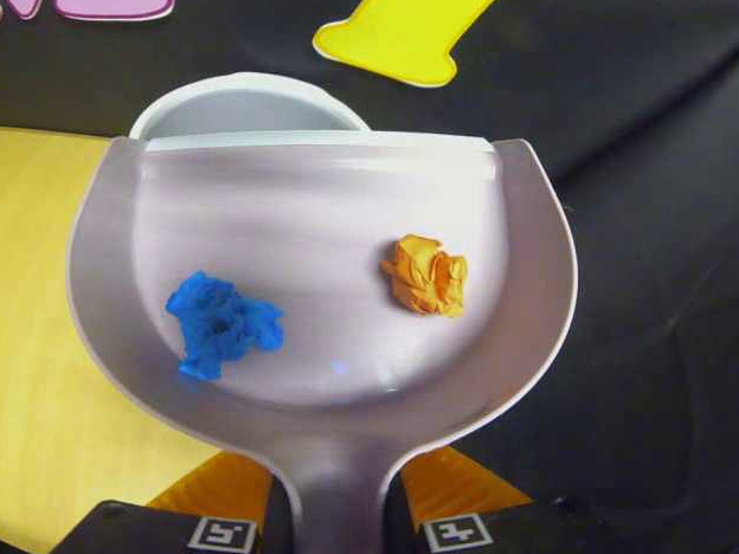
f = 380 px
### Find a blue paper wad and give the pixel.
(218, 322)

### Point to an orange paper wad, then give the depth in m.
(425, 275), 0.163 m

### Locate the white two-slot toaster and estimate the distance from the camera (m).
No white two-slot toaster visible.

